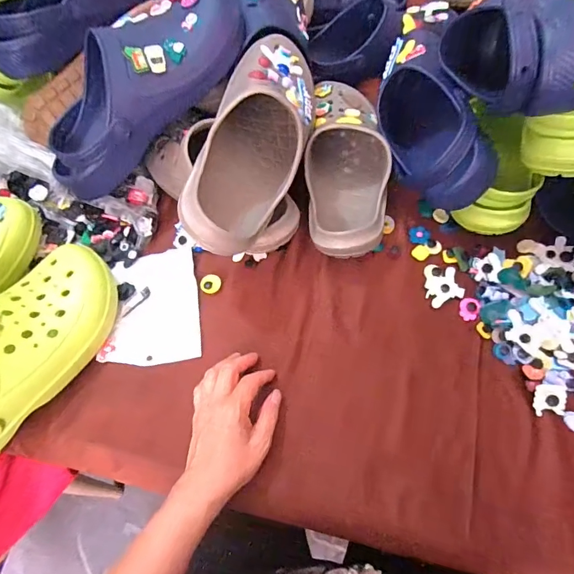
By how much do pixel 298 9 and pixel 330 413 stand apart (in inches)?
20.93

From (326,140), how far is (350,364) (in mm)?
323

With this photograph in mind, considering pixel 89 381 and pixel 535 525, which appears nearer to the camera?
pixel 535 525

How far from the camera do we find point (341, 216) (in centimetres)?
53.0

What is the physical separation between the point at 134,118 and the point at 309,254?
25.7cm

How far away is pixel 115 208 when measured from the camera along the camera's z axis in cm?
55.3

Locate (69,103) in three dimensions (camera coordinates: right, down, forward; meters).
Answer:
(-0.278, -0.234, 0.533)

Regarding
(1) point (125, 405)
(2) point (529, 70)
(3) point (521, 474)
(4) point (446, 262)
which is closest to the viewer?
(2) point (529, 70)

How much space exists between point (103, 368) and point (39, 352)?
6.7 centimetres

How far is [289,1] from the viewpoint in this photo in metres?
0.563

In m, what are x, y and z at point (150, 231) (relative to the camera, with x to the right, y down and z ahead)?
(-0.179, -0.073, 0.548)

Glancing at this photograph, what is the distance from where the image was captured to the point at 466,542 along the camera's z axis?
376 millimetres

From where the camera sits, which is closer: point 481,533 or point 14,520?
point 481,533

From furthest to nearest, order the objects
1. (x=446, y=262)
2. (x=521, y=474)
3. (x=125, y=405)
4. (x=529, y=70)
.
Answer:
(x=446, y=262), (x=125, y=405), (x=521, y=474), (x=529, y=70)

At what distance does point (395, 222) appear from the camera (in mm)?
549

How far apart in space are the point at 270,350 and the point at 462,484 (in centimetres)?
23.3

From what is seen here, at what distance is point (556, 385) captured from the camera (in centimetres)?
42.4

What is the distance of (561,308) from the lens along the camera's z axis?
0.446m

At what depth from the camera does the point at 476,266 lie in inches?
19.64

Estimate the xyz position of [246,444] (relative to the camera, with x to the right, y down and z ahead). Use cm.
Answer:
(-3.7, 14.5, 38.6)

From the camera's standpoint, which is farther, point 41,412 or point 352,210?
point 352,210

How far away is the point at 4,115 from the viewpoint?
1.793ft

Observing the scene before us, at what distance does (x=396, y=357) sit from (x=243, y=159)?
0.289 metres
